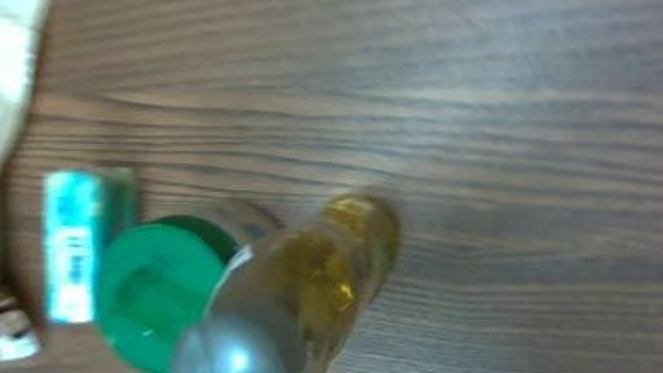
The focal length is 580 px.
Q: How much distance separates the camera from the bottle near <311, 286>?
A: Relative to the camera, the bottle near <311, 286> sits at a depth of 171 millimetres.
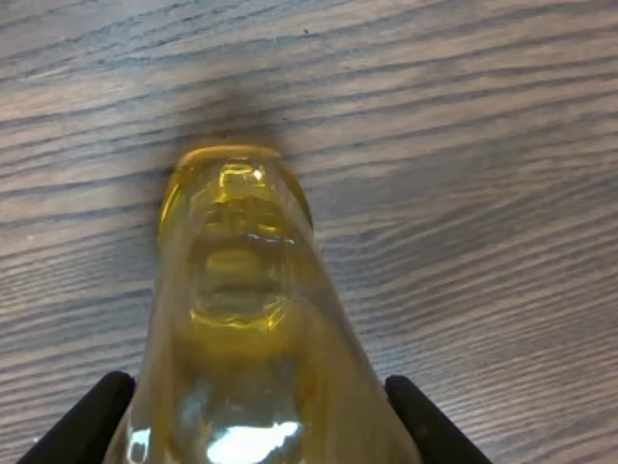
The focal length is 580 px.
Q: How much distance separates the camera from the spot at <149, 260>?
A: Relative to the camera, the spot at <149, 260> sits at a depth of 188 millimetres.
